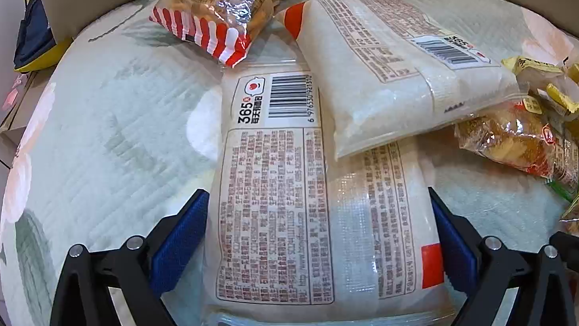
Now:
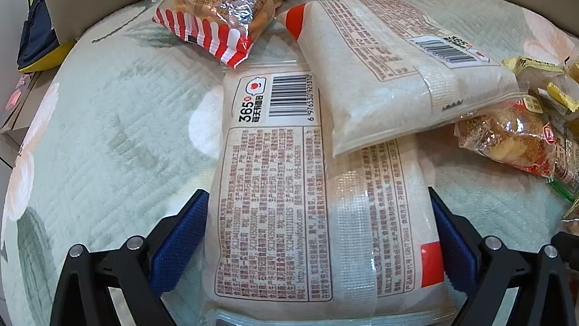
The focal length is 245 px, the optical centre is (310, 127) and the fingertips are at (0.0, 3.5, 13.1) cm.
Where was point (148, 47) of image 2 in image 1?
[144, 46]
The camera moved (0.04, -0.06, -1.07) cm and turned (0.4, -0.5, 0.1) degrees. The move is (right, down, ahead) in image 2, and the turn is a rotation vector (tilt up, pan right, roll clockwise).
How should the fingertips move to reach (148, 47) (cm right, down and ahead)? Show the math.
In image 1: (144, 46)
Lens distortion: too large to triangulate
Depth by eye ~ 17.5 cm
Right of the camera ~ -14.5 cm
Down from the camera ~ -7.1 cm
From the fingertips = (right, down, depth) - fingertips = (-14.5, -7.1, 17.5) - (0.0, 3.5, 13.1) = (-14.5, -10.6, 4.4) cm
Between the fingers? no
